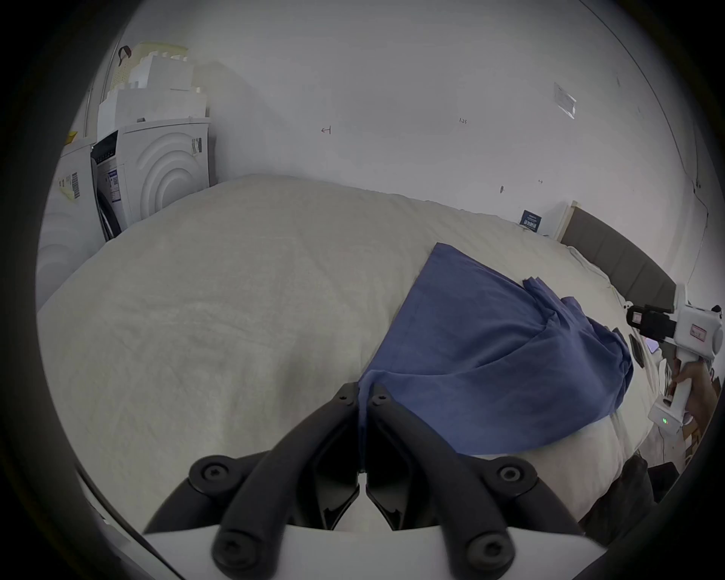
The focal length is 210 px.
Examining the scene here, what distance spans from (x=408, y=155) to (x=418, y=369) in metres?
1.01

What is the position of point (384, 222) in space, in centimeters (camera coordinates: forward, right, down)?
(52.7, 5.3, -17.3)

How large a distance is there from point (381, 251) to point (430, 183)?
2.607ft

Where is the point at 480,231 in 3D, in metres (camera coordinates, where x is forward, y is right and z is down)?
(0.675, 0.417, -0.212)

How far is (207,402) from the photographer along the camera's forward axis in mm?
142

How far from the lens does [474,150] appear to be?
0.84 meters

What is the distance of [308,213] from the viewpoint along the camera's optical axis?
50.1cm

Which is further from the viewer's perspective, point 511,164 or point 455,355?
point 511,164

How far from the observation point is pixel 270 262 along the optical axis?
313mm

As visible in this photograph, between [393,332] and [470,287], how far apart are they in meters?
0.18

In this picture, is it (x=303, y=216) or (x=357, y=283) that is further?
(x=303, y=216)

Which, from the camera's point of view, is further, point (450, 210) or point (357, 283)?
point (450, 210)

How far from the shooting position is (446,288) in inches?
12.50

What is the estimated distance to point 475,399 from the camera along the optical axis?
0.597 ft

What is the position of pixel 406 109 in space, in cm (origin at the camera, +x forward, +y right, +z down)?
(74.5, 20.0, -83.7)

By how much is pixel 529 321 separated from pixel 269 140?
1210 millimetres

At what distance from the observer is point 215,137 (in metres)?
0.77

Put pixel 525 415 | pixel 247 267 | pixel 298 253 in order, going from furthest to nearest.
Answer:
pixel 298 253 > pixel 247 267 > pixel 525 415

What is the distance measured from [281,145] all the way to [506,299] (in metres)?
1.11

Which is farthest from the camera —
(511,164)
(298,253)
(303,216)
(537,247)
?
(511,164)

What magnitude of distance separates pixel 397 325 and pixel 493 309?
16.7 cm

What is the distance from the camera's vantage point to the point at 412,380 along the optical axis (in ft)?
0.62

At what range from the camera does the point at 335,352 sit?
0.701 ft
